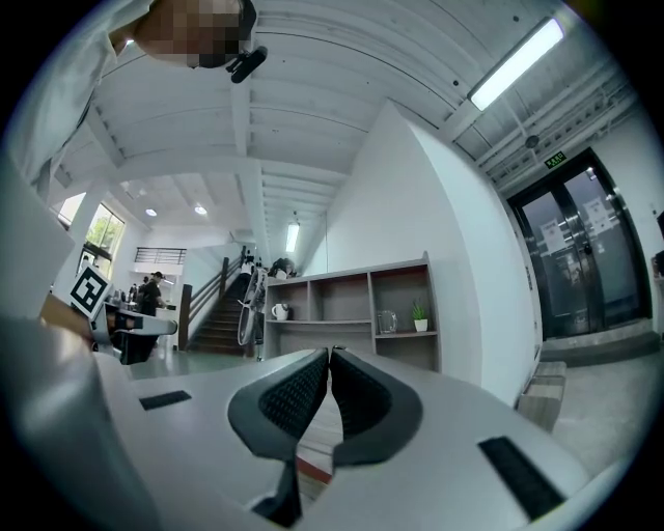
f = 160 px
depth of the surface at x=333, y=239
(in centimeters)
226.4 cm
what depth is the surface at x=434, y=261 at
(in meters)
0.696 m
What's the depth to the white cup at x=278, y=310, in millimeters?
875 mm
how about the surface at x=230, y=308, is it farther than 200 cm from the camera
yep
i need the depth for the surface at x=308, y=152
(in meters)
1.614 m
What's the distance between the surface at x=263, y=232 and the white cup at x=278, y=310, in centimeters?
254.1 cm
